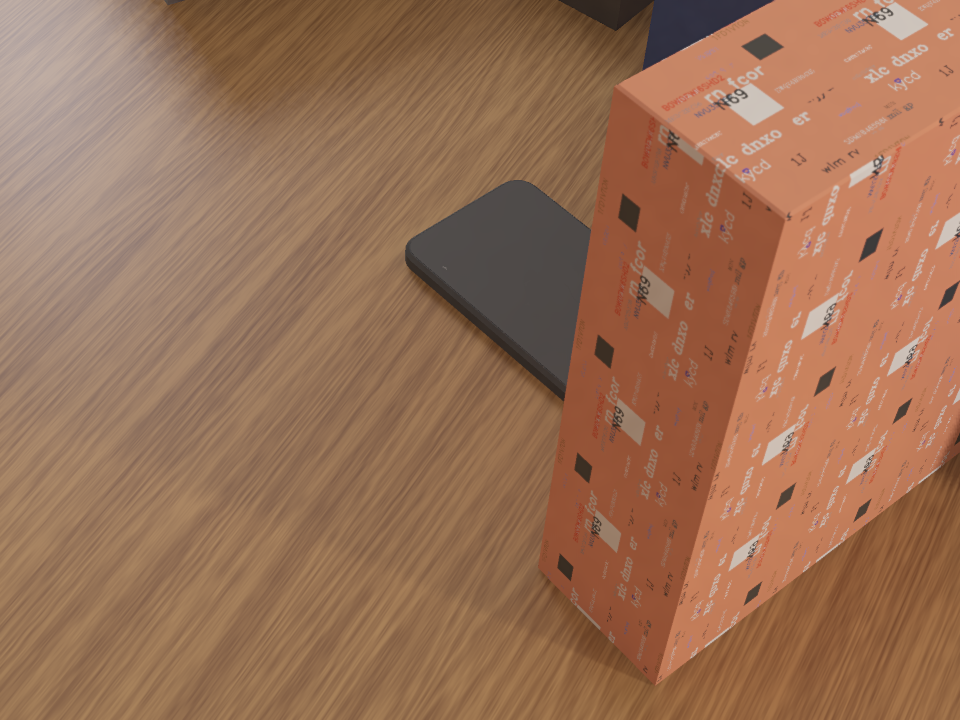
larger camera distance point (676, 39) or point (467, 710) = Point (676, 39)
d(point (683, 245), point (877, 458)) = 17 centimeters
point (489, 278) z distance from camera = 67 centimeters
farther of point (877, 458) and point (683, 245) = Point (877, 458)
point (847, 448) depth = 54 centimeters
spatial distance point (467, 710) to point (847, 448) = 15 centimeters
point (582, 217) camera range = 71 centimeters
